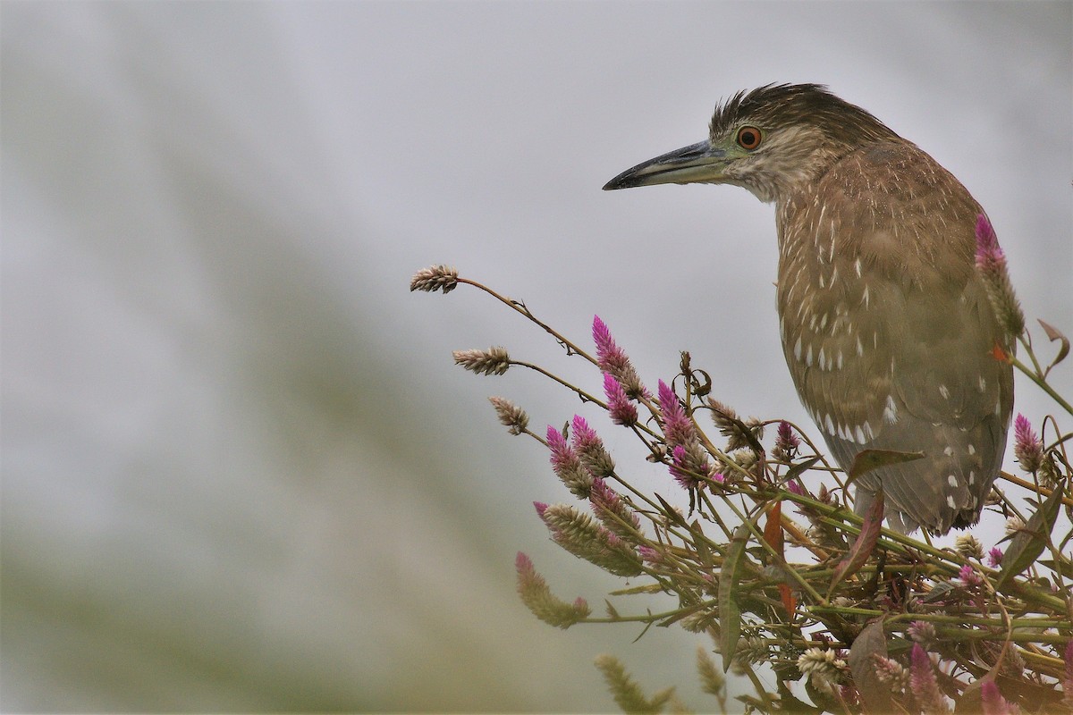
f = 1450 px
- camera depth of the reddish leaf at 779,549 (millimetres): 792
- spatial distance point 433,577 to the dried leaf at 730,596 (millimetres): 162
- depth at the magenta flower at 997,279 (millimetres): 727
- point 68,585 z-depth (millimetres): 663
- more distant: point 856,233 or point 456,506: point 856,233
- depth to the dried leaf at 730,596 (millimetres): 766
